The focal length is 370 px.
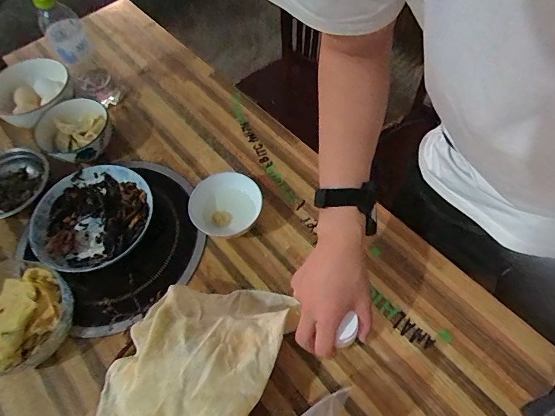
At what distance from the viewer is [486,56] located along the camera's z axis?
0.834ft

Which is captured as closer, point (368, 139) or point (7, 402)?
point (368, 139)

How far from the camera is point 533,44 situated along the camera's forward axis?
0.222 meters

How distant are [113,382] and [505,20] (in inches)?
20.05

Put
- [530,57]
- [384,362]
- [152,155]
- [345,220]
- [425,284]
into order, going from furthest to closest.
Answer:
[152,155] > [425,284] > [384,362] > [345,220] > [530,57]

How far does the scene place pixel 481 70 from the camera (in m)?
0.265

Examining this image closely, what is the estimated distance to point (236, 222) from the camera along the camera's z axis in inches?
23.94

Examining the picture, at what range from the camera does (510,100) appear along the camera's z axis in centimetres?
26.5

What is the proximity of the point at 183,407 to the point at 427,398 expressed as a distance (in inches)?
12.13

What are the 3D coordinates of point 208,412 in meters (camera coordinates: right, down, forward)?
(-0.073, 0.217, 0.393)

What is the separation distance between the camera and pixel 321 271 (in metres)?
0.435

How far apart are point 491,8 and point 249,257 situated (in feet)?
1.486

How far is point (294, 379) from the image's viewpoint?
1.645ft

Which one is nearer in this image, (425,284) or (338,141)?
(338,141)

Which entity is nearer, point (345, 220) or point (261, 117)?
point (345, 220)

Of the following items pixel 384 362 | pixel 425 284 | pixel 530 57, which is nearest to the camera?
pixel 530 57

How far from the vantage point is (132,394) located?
1.318ft

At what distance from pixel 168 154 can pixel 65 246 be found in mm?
239

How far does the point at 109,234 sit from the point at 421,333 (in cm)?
50.9

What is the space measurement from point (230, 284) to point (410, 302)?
0.270 m

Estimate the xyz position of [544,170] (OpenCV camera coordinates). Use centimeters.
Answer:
(20.9, -3.0, 29.0)

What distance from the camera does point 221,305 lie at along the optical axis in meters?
0.535

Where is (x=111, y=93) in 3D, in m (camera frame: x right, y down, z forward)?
(-0.339, -0.235, 0.758)
